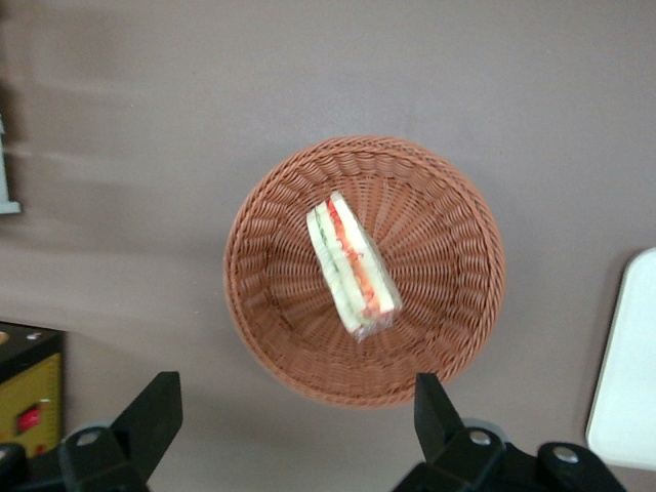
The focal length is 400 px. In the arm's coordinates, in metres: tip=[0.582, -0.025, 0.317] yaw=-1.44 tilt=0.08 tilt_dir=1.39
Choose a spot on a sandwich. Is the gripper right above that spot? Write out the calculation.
Sandwich: at (352, 269)
Spot straight below the gripper: (332, 275)
Offset right in the picture ≈ 0.018 m
Offset up in the picture ≈ 0.006 m
Picture right, in the arm's axes = (cos(yaw), sin(yaw)) = (cos(-1.44), sin(-1.44)) = (0.130, -0.991)
Picture up, in the arm's axes = (-sin(yaw), cos(yaw)) = (0.991, 0.130)
Move = offset right * picture right + offset up * picture up = 0.018 * (0.130, -0.991) + 0.006 * (0.991, 0.130) = (0.008, -0.017) m
Goal = tip + move = (0.582, -0.025) + (0.008, -0.017) = (0.590, -0.042) m
Length of the move = sqrt(0.008^2 + (-0.017)^2) = 0.019 m
Lined up (within 0.02 m)? 0.019 < 0.02, so yes
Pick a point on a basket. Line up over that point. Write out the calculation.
Basket: at (442, 215)
Spot straight below the gripper: (332, 275)
Offset right in the picture ≈ 0.117 m
Offset up in the picture ≈ 0.050 m
Picture right, in the arm's axes = (cos(yaw), sin(yaw)) = (cos(-1.44), sin(-1.44)) = (0.130, -0.991)
Picture up, in the arm's axes = (-sin(yaw), cos(yaw)) = (0.991, 0.130)
Move = offset right * picture right + offset up * picture up = 0.117 * (0.130, -0.991) + 0.050 * (0.991, 0.130) = (0.065, -0.109) m
Goal = tip + move = (0.582, -0.025) + (0.065, -0.109) = (0.647, -0.134) m
Length of the move = sqrt(0.065^2 + (-0.109)^2) = 0.127 m
Already lined up (within 0.02 m)? 0.127 >= 0.02, so no
